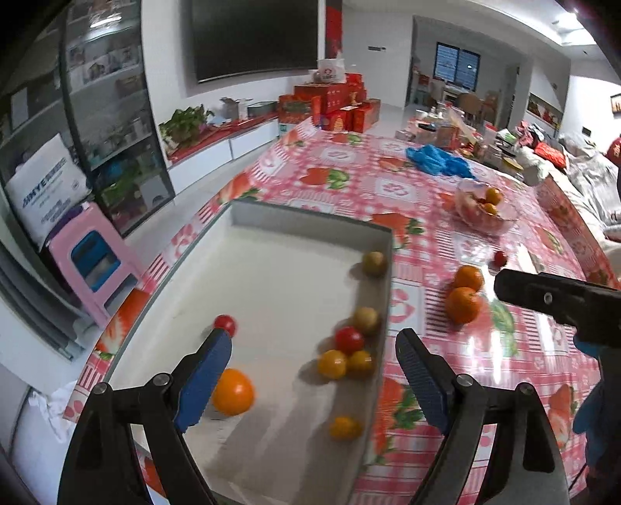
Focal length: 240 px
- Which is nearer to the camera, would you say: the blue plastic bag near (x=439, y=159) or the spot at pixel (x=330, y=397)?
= spot at pixel (x=330, y=397)
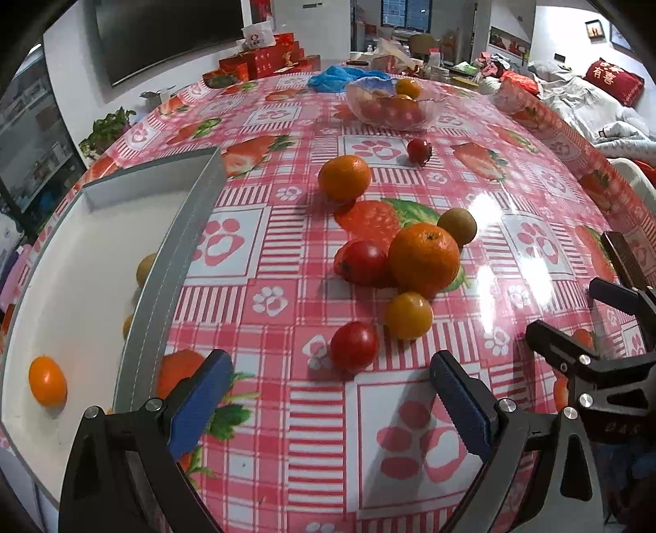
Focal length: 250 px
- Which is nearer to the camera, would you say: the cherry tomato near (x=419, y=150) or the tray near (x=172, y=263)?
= tray
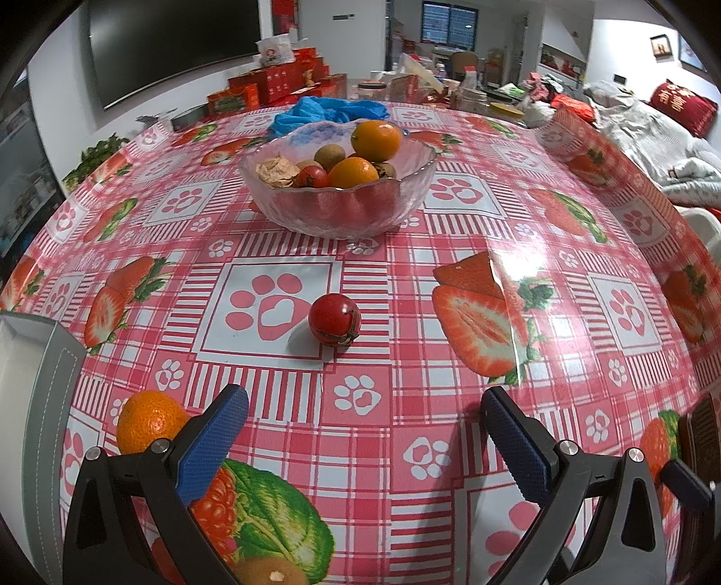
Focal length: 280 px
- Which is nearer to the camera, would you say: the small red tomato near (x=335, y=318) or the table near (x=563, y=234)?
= small red tomato
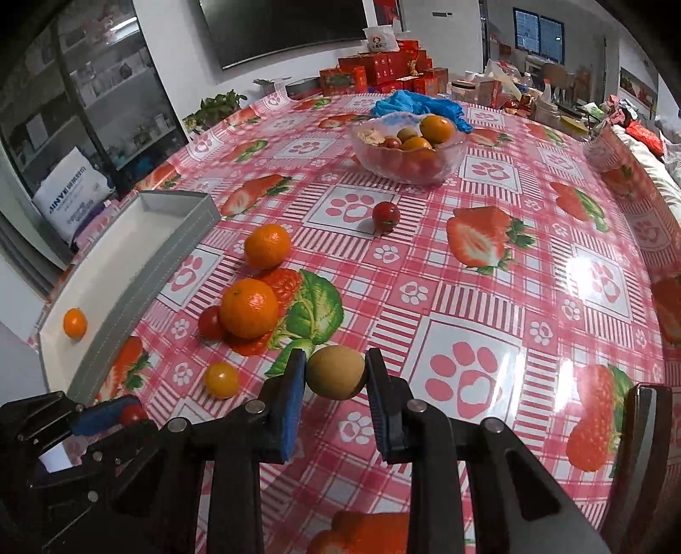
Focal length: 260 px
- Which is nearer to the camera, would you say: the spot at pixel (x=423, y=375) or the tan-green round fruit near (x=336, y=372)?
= tan-green round fruit near (x=336, y=372)
